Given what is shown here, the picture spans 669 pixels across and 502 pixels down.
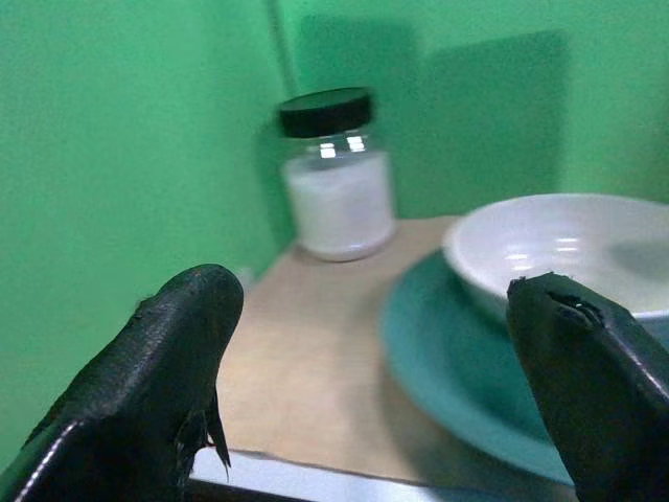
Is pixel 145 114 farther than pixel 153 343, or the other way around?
pixel 145 114

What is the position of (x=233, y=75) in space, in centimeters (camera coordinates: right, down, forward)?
(-9.2, -15.7, 37.8)

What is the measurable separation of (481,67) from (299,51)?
180mm

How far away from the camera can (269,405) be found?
281mm

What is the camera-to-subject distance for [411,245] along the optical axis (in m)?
0.429

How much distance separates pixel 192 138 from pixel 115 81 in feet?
0.235

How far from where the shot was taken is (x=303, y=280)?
403 mm

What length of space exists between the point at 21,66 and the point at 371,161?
264mm

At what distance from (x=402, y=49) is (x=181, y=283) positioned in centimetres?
39.1

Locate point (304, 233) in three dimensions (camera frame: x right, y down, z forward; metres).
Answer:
(-0.032, -0.018, 0.424)

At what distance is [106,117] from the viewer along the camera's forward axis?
26.9 cm

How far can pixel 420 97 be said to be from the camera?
16.53 inches

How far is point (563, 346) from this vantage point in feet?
0.251

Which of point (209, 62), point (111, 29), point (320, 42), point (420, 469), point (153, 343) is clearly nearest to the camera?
point (153, 343)

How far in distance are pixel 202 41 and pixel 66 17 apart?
114 mm

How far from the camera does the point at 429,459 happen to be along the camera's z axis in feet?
0.749

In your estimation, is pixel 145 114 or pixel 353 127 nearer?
pixel 145 114

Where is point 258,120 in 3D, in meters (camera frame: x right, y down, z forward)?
(-0.075, -0.126, 0.410)

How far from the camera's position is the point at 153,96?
0.992ft

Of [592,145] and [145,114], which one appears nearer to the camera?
[145,114]

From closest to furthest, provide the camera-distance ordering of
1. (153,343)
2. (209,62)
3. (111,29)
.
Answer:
(153,343), (111,29), (209,62)

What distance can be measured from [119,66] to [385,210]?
10.01 inches

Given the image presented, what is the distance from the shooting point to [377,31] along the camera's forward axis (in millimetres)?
403
